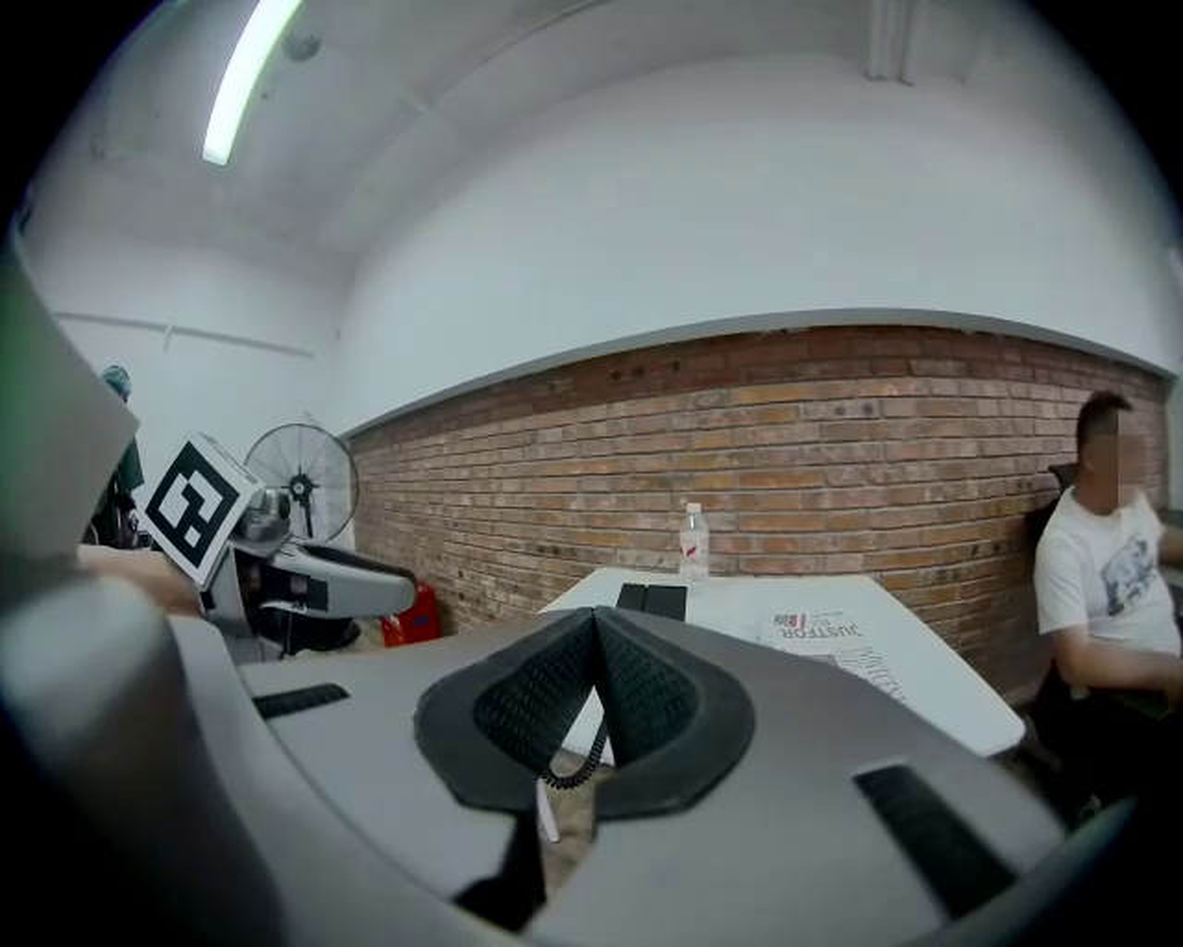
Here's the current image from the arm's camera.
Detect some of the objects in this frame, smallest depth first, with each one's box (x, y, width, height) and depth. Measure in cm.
- black rectangular object: [643, 584, 45, 37], 44.9 cm
- black rectangular object: [616, 583, 31, 29], 47.2 cm
- clear plastic bottle: [678, 503, 32, 78], 62.2 cm
- red plastic container: [379, 581, 61, 66], 112.5 cm

